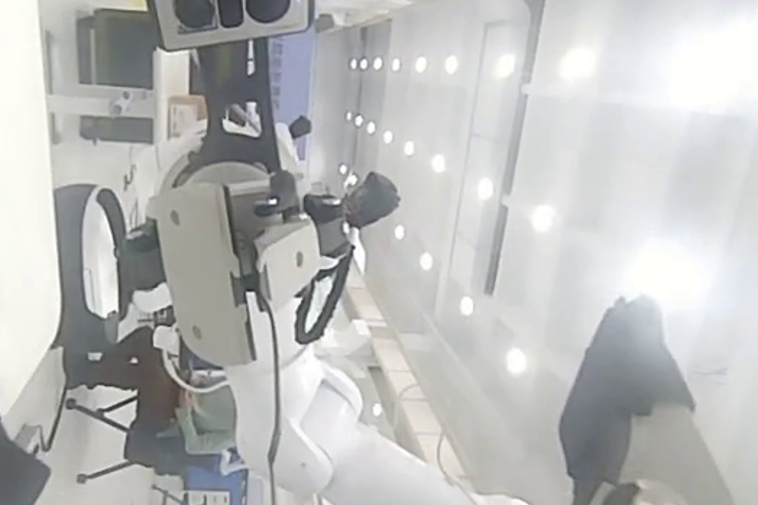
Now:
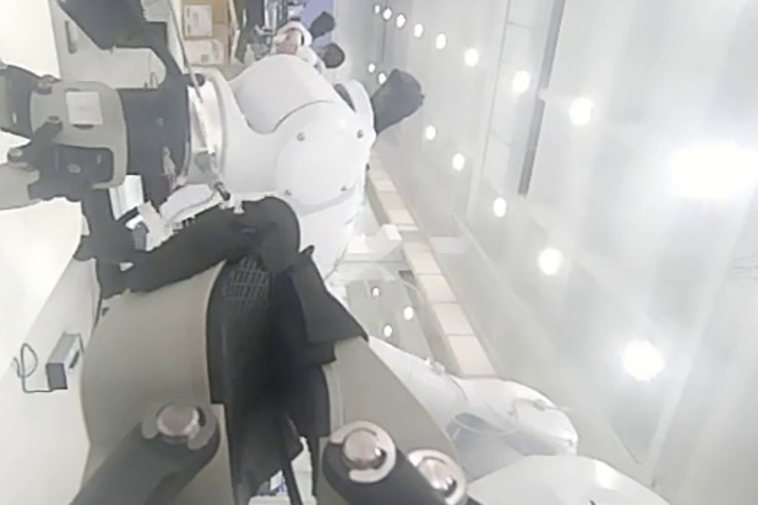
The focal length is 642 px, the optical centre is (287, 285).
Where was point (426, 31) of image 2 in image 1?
[395, 138]
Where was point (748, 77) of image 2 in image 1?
[697, 193]
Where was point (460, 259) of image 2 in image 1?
[429, 356]
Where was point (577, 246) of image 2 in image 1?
[542, 347]
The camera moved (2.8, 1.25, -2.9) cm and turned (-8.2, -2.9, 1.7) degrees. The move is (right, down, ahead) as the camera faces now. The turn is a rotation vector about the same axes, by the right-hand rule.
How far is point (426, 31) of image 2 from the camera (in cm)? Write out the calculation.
Same point in image 1: (395, 138)
Lens distortion: small
Without the rotation = (395, 138) rotated by (8.2, 2.9, -1.7) degrees = (428, 31)
Parallax in x = 428 - 426 = 2 px, too small to triangulate
Depth ≈ 720.4 cm
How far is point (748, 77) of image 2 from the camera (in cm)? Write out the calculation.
Same point in image 1: (697, 193)
Lens distortion: small
Without the rotation = (697, 193) rotated by (8.2, 2.9, -1.7) degrees = (755, 78)
Parallax in x = 755 - 748 = 7 px, too small to triangulate
Depth ≈ 471.0 cm
